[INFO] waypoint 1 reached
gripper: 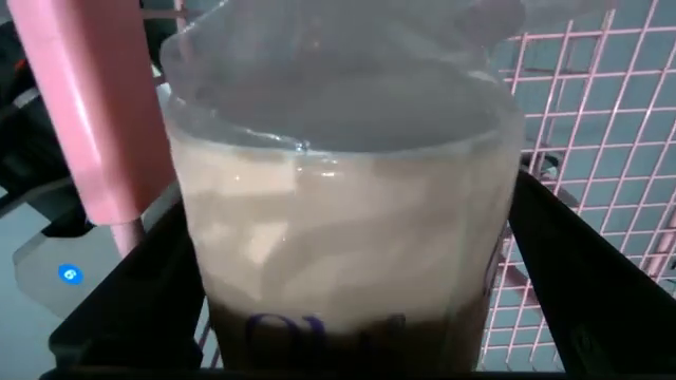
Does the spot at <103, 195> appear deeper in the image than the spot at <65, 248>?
no
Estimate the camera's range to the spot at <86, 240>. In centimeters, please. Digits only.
70.4
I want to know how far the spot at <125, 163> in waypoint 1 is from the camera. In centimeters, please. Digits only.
10.1
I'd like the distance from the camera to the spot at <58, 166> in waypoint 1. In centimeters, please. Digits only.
65.8
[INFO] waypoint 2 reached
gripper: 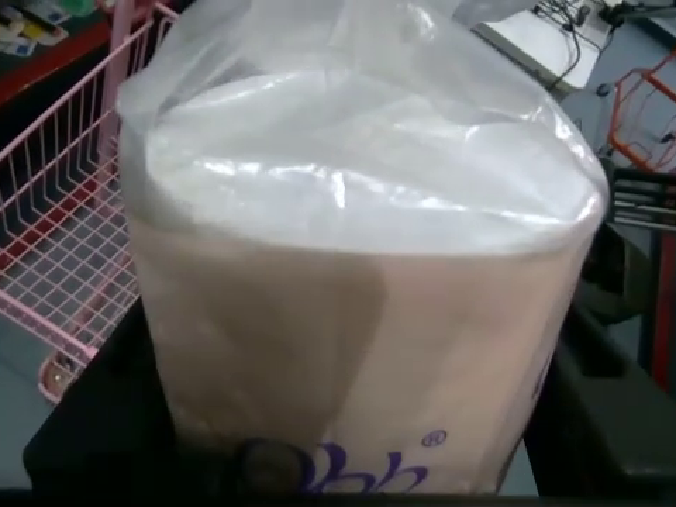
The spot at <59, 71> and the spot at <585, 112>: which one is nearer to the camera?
spot at <59, 71>
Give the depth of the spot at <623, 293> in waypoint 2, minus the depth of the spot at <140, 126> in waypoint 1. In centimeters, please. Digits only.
164.4
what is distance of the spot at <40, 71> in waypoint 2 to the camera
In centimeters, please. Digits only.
87.3
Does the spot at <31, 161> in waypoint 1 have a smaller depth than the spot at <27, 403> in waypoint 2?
yes
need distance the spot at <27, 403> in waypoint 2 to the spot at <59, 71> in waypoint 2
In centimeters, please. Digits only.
76.5
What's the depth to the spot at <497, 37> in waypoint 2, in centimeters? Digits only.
111.8
